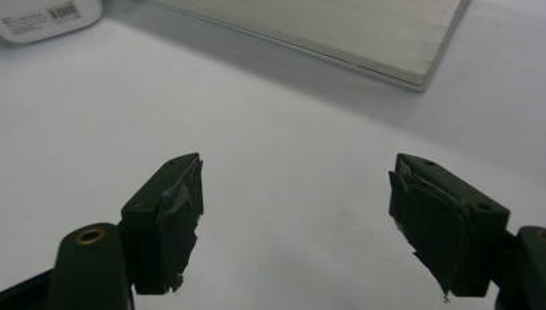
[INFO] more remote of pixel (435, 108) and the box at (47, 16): the box at (47, 16)
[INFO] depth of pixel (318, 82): 9.4 inches
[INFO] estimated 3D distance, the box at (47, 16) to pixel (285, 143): 11.2 inches
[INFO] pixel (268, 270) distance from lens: 6.3 inches
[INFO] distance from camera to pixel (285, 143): 8.2 inches
